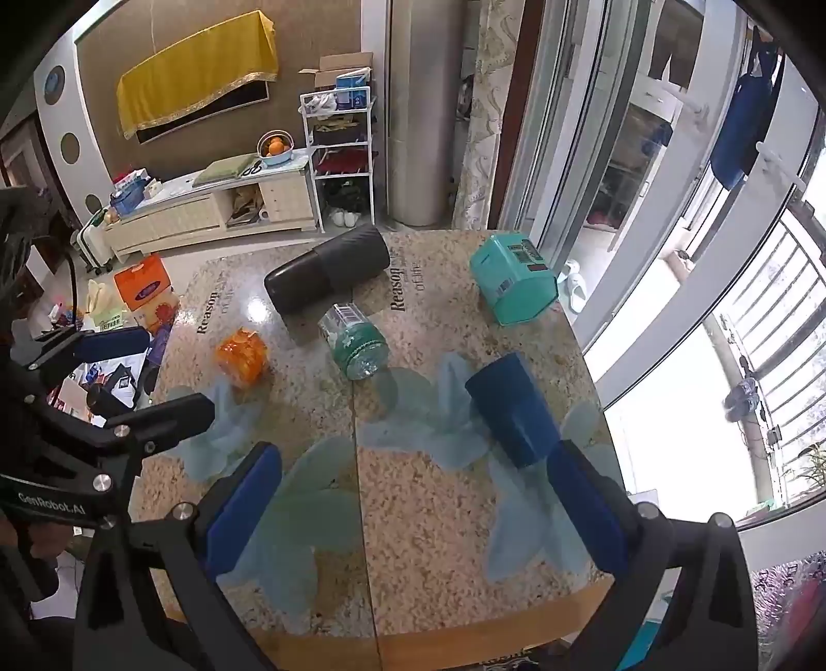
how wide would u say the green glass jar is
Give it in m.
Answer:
Something like 0.057 meters.
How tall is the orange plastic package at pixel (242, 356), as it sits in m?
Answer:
It stands 0.064 meters high.
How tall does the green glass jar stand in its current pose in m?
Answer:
I'd say 0.065 meters.
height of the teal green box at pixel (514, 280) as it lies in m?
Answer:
I'd say 0.099 meters.
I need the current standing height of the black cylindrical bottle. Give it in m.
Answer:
Its top is 0.076 meters up.
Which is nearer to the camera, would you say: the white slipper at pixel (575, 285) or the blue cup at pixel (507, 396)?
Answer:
The blue cup, by the look of it.
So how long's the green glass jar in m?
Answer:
Around 0.095 meters, longest side.
